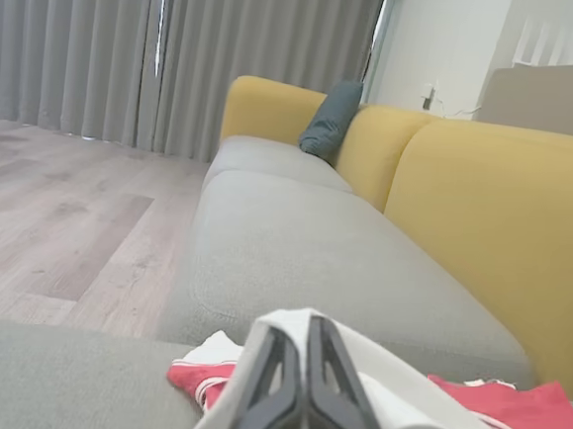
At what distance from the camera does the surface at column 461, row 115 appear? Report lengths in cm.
201.4 centimeters

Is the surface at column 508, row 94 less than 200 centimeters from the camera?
yes

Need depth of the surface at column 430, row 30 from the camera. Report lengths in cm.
260.3 centimeters

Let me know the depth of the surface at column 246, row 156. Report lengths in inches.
78.6 inches

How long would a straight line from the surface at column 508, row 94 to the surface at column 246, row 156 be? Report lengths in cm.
97.9 centimeters

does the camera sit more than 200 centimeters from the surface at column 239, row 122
yes

